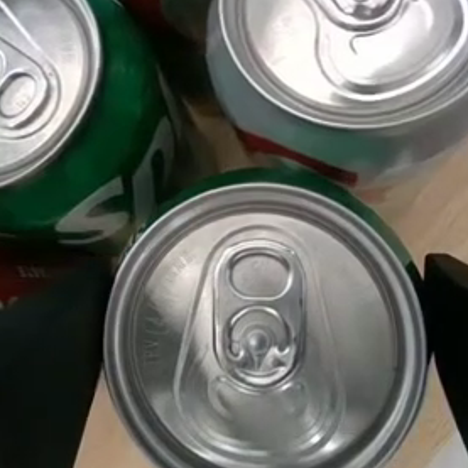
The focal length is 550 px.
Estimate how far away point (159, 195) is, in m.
0.146
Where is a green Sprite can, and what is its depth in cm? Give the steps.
Pixel: (266, 333)
Edge pixels: (105, 327), (423, 327)
Apparent size = 423 − 105 = 318 px
Physical size ≈ 5.3 cm
Depth = focal length × physical size / apparent size = 550 × 5.3 / 318 = 9.2 cm
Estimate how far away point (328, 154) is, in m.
0.103
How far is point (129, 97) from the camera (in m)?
0.117
